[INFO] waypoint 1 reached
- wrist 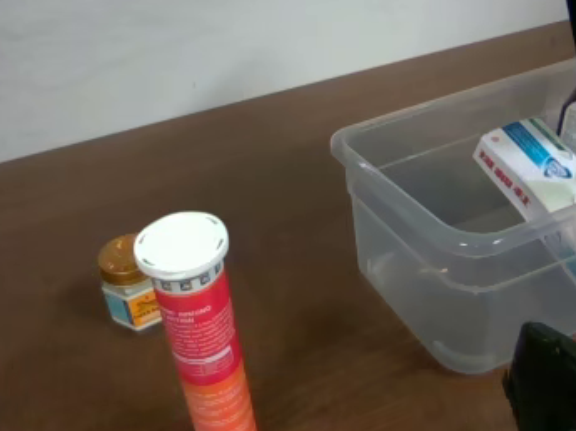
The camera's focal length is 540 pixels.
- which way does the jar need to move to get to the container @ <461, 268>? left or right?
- Right
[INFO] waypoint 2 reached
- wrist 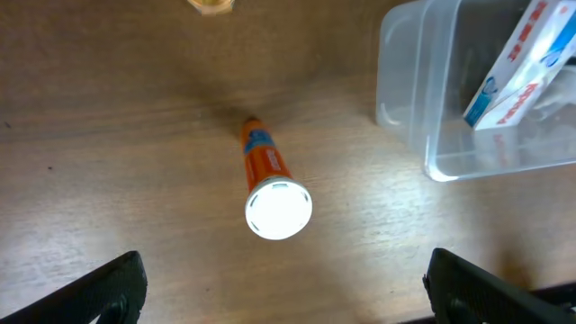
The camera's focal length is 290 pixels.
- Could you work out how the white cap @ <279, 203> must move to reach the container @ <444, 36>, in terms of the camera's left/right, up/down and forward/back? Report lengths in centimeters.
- Right 10.0 cm, then up 9.8 cm, then forward 3.3 cm
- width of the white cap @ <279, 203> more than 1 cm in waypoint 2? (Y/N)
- Y
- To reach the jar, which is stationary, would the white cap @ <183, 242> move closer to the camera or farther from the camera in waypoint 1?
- Farther
